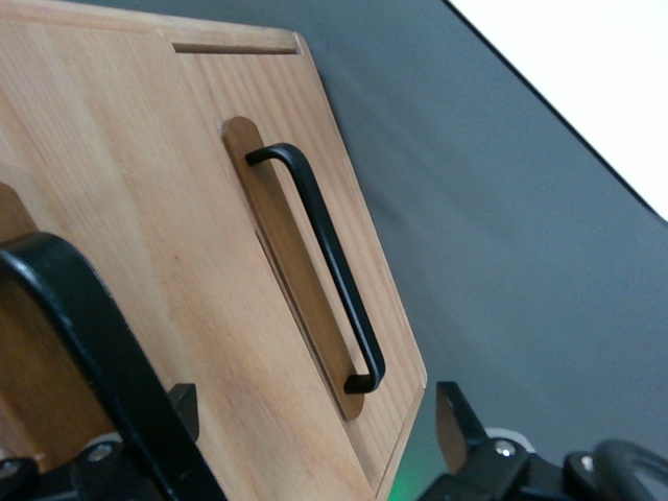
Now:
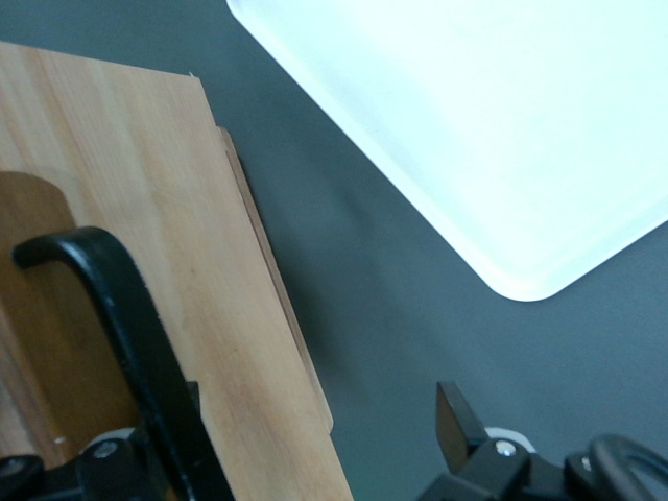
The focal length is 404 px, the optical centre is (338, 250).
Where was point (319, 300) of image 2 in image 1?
[418, 241]
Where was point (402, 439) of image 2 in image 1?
[509, 393]
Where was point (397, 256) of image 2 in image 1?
[526, 184]
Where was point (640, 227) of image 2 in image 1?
out of view
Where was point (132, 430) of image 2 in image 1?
on the gripper
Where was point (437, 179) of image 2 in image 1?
[598, 80]
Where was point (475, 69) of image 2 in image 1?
out of view
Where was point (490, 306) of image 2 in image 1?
[648, 240]
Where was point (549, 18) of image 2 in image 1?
out of view
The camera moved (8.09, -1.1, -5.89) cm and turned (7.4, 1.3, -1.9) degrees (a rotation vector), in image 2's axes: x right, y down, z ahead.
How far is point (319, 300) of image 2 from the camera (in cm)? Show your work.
Same point in image 1: (418, 241)
Lens distortion: small
With the camera's turn undone = (418, 241) rotated by (-7.4, -1.3, 1.9) degrees = (408, 296)
Disparity in x = 408 − 319 = 89 px
Pixels from centre = 408 − 338 = 70 px
Depth = (focal length × move right − pixels from centre × move ahead) ÷ disparity = (404 × 8.09 − 70 × (-5.89)) ÷ 89 = (3268.36 − (-412.3)) ÷ 89 = 3680.66 ÷ 89 = 41.4 cm
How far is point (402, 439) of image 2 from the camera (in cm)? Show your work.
Same point in image 1: (509, 393)
Lens distortion: small
With the camera's turn undone = (509, 393) rotated by (-7.4, -1.3, 1.9) degrees = (502, 459)
Disparity in x = 502 − 402 = 100 px
Pixels from centre = 502 − 338 = 164 px
Depth = (focal length × move right − pixels from centre × move ahead) ÷ disparity = (404 × 8.09 − 164 × (-5.89)) ÷ 100 = (3268.36 − (-965.96)) ÷ 100 = 4234.32 ÷ 100 = 42.3 cm
